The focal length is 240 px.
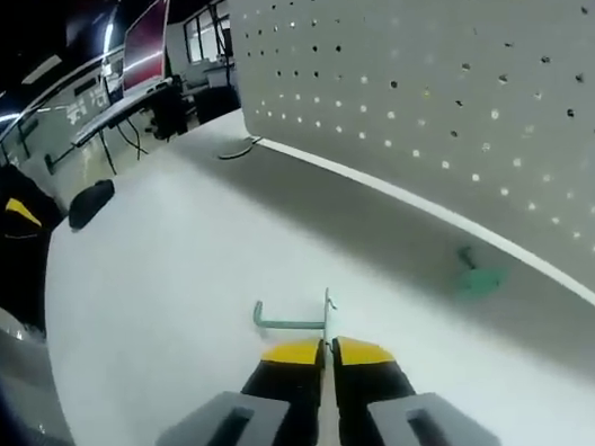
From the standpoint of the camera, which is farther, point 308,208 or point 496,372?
point 308,208

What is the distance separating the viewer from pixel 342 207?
20.4cm

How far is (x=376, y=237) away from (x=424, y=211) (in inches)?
2.20

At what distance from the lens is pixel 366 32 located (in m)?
0.130

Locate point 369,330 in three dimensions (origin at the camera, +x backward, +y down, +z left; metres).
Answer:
(-0.124, 0.063, -0.040)

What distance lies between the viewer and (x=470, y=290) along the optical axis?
0.128 meters

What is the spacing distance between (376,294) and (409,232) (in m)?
0.064

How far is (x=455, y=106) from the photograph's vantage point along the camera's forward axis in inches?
4.75

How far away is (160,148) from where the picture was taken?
39.6cm

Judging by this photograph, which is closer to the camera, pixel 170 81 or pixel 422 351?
pixel 422 351

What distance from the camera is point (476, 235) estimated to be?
0.159 m

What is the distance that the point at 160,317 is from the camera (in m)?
0.144

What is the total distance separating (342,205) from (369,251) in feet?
0.182

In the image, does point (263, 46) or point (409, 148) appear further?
point (263, 46)

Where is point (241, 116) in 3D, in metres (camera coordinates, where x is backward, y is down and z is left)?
(-0.435, -0.211, 0.116)

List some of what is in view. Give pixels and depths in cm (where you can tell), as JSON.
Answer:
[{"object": "white pegboard mounting plate", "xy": [459, 85], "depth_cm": 11.0}, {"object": "black mouse", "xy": [91, 204]}, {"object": "green hook assembly", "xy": [291, 324], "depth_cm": 13.3}]

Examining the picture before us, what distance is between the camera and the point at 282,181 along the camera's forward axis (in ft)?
0.797

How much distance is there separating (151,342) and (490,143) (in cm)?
27.1
